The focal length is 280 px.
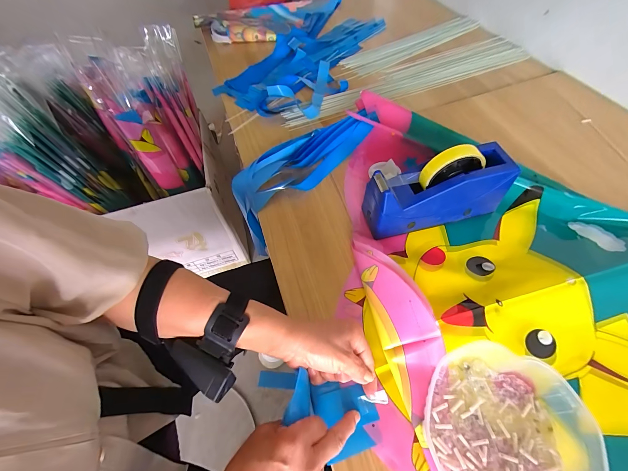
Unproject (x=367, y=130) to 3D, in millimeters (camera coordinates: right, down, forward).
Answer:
(104, -202, 540)

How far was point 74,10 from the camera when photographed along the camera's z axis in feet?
2.826

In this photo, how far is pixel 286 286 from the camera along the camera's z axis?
1.353 ft

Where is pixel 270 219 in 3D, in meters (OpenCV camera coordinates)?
(-0.073, -0.027, 0.475)

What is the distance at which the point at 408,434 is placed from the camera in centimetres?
30.6

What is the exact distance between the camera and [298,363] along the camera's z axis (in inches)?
11.59

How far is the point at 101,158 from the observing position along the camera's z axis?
84.6cm

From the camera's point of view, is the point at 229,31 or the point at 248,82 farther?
the point at 229,31

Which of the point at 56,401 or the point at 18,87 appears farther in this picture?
the point at 18,87

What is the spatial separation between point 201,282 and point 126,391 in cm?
15.0

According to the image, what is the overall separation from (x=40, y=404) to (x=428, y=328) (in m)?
0.351

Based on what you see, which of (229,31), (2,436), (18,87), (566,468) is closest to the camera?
(2,436)

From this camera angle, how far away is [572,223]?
43.3 centimetres

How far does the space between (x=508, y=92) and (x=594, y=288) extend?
48.7 centimetres

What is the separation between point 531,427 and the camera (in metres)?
0.295

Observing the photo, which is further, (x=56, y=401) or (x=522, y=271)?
(x=522, y=271)

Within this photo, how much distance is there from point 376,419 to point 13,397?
31.2 cm

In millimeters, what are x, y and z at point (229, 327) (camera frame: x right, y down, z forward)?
(-84, 91, 277)

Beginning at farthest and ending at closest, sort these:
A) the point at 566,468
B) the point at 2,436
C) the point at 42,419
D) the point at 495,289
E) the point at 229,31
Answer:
the point at 229,31 > the point at 495,289 > the point at 566,468 > the point at 42,419 > the point at 2,436

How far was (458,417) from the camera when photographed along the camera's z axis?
0.992 feet

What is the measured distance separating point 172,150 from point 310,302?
0.594 meters

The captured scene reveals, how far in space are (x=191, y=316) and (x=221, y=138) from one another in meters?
0.909

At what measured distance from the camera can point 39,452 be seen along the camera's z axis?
17.8 centimetres
